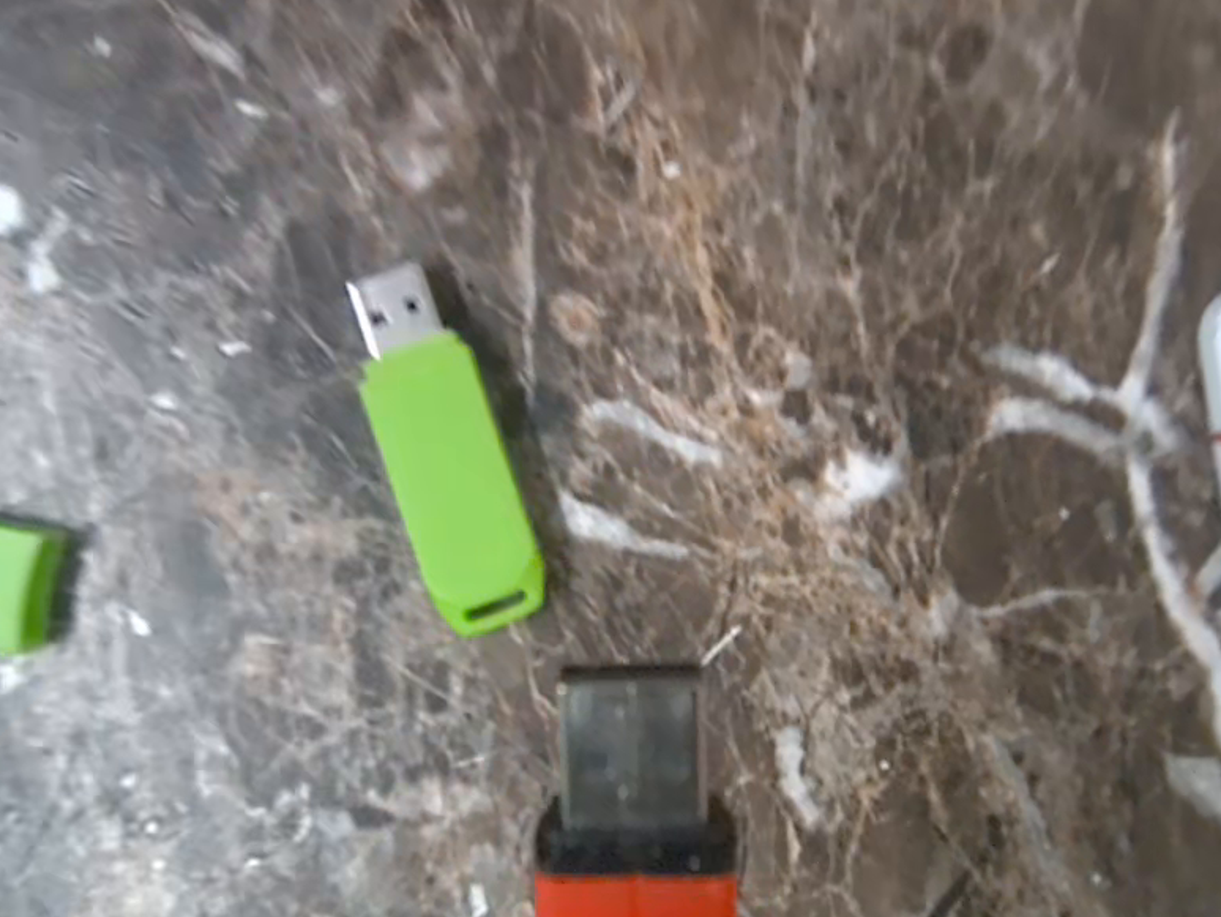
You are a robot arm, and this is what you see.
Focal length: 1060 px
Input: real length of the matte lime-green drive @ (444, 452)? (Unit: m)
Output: Around 0.056 m
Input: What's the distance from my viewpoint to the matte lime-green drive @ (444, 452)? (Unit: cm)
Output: Around 16.7 cm
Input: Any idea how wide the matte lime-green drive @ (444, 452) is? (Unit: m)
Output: Around 0.018 m
